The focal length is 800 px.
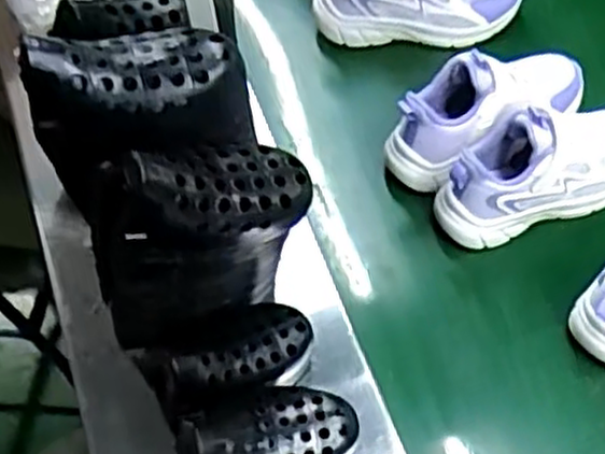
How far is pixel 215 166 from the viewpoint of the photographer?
562 mm

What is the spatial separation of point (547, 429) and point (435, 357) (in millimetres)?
121

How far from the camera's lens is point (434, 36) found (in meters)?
0.922

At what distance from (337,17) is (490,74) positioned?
0.222 metres

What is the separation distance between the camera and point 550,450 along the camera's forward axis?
64.9 centimetres

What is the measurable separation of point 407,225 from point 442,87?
5.93 inches

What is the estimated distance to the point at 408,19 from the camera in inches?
35.44

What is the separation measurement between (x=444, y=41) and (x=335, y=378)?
440mm

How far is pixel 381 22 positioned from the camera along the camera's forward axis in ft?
2.957

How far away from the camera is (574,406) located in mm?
673

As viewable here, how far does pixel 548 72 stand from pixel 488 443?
1.260ft

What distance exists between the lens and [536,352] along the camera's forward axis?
2.310ft

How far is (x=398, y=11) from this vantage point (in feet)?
2.932

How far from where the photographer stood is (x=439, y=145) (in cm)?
77.8

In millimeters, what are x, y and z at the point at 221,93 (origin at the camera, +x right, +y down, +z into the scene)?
(-54, -92, 595)

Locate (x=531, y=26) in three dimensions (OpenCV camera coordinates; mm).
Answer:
(277, -238, 972)

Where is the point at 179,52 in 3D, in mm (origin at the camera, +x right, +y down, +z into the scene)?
(-82, -119, 596)
